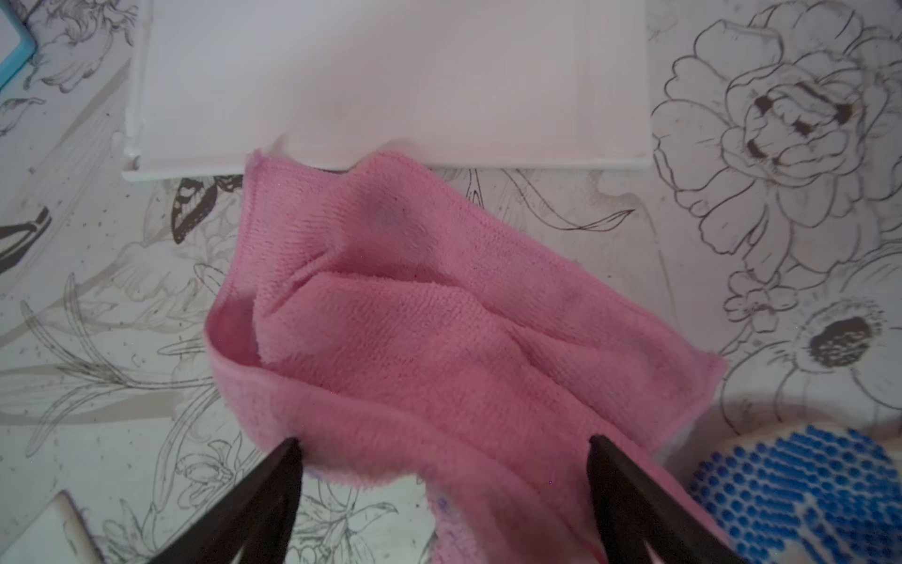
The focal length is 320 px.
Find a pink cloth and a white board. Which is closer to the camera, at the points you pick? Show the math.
Pink cloth: pixel (411, 341), depth: about 11.5 cm
White board: pixel (465, 83), depth: about 14.8 cm
Depths: 11.5 < 14.8
Closer to the camera: pink cloth
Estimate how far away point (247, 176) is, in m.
0.142
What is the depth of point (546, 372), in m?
0.120
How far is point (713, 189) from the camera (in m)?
0.131
